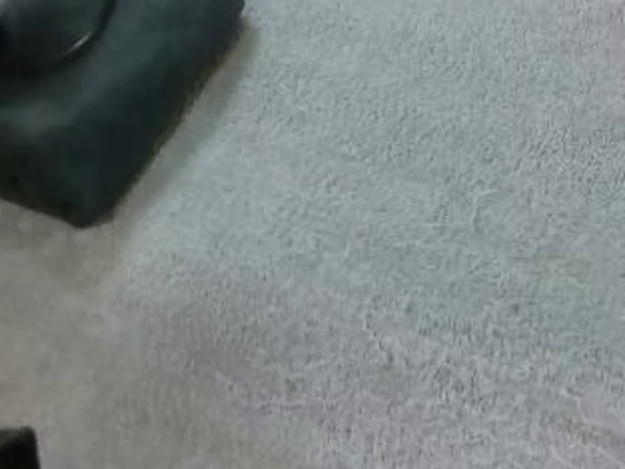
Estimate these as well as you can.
Measured from the camera, point 574,402 is 436 mm away.
Along the camera's viewing axis, point 390,0 is 594 mm out.
Along the camera's viewing axis, point 152,182 is 595 mm out.
The camera sees point 186,298 at a depth of 546 mm.
Going straight from point 574,402 to point 508,54 covers 177 mm.
Along the camera's viewing axis, point 298,420 is 485 mm out.
